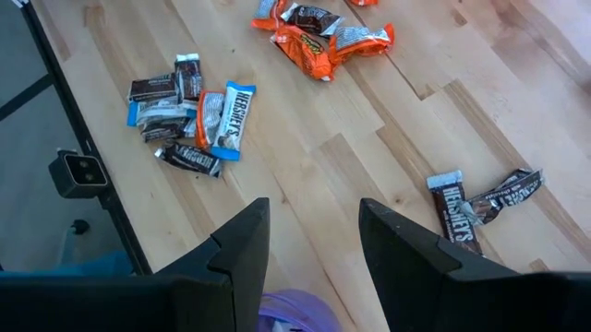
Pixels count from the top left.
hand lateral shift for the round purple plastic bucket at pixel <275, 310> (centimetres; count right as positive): -2.4
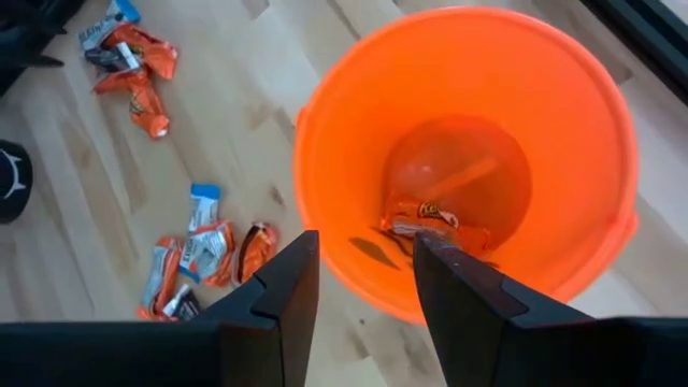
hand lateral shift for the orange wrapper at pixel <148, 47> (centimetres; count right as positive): -21.2
